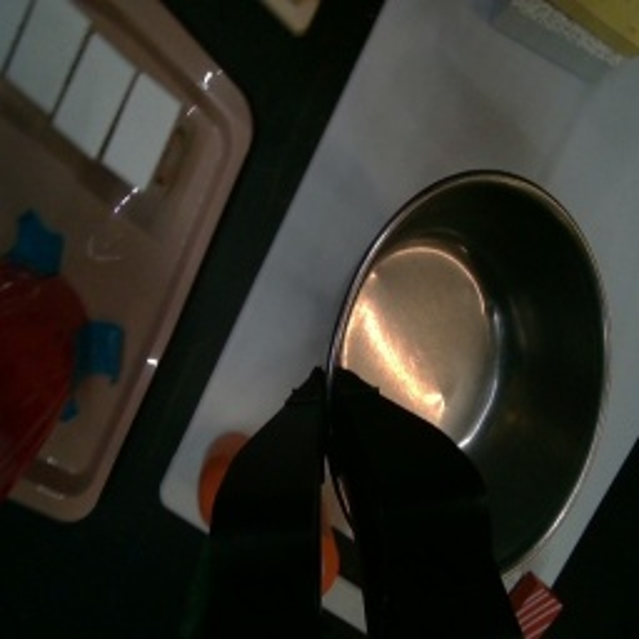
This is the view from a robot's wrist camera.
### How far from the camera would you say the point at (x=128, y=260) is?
233 mm

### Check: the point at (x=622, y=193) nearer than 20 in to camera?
yes

